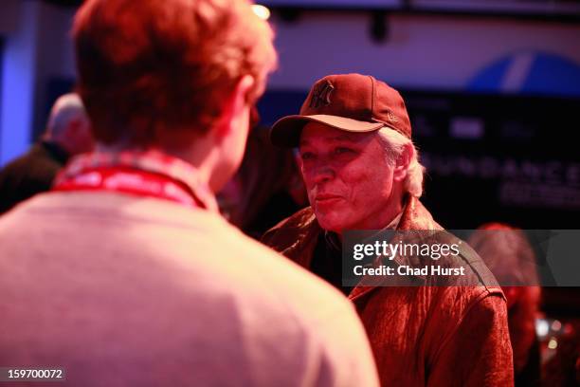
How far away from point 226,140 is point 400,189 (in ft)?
3.53

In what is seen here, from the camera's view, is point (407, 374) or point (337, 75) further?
point (337, 75)

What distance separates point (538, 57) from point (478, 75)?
1.83ft

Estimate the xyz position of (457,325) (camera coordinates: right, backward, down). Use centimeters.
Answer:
(36, -163, 28)

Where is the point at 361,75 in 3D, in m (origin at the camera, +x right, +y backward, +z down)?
(0.18, -1.92, -0.30)

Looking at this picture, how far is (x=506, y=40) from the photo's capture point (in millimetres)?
7004

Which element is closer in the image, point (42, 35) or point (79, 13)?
point (79, 13)

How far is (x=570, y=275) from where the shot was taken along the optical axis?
7.09 ft

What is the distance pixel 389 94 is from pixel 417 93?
4.78 metres

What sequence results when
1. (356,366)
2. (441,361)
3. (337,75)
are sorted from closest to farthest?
(356,366), (441,361), (337,75)

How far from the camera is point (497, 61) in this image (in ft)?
23.0

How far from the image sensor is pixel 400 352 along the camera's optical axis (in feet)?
5.33

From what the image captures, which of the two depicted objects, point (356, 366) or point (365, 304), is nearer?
point (356, 366)

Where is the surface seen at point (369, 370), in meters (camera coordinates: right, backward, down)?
(0.09, -0.83, 0.20)

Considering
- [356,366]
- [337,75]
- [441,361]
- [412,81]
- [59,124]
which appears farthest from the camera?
[412,81]

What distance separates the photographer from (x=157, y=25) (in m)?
0.81

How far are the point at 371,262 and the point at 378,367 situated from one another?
0.83 ft

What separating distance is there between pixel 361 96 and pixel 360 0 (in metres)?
5.57

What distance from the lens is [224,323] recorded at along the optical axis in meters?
0.77

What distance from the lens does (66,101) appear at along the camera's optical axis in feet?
13.4

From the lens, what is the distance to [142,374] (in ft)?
2.53

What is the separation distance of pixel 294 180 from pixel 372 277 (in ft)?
4.24

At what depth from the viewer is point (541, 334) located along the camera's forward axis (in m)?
3.57
